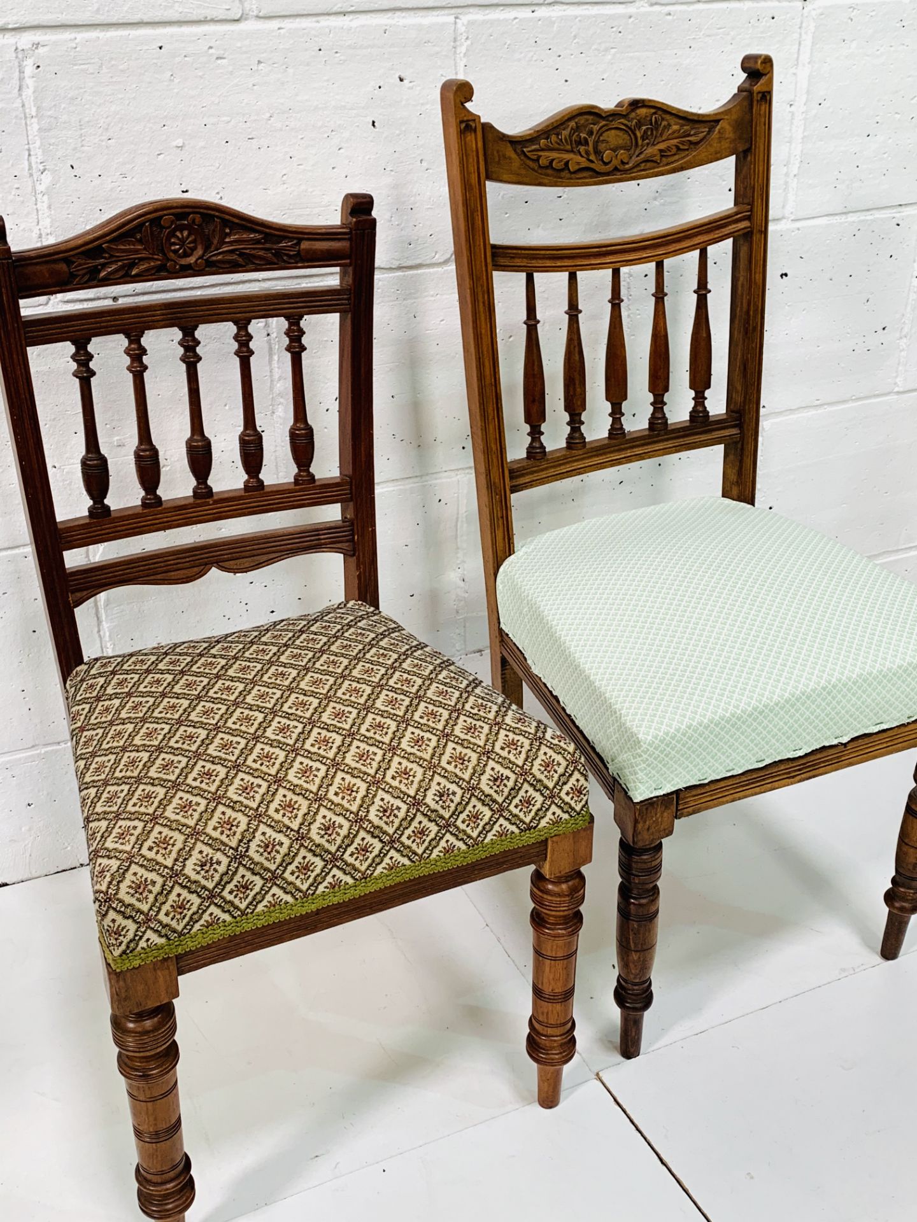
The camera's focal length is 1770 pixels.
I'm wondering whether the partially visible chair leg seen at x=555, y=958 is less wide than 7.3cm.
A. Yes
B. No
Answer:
A. Yes
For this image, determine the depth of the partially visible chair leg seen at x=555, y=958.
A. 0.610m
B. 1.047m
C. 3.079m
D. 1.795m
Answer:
D. 1.795m
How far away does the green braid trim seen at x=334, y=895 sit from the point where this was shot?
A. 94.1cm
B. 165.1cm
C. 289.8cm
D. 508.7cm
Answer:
B. 165.1cm
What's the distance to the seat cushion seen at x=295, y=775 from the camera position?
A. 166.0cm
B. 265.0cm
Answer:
A. 166.0cm
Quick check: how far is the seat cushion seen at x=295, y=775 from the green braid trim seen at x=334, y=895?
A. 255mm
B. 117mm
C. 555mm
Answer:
B. 117mm
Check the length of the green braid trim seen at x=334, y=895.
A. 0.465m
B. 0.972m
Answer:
A. 0.465m
